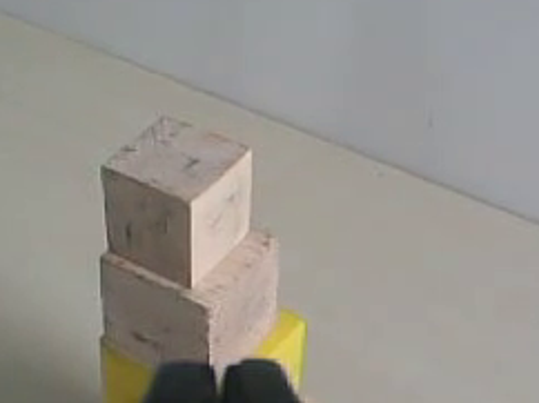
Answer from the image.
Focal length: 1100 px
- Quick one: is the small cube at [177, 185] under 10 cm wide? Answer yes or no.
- yes
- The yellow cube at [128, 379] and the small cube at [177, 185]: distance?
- 9.6 cm
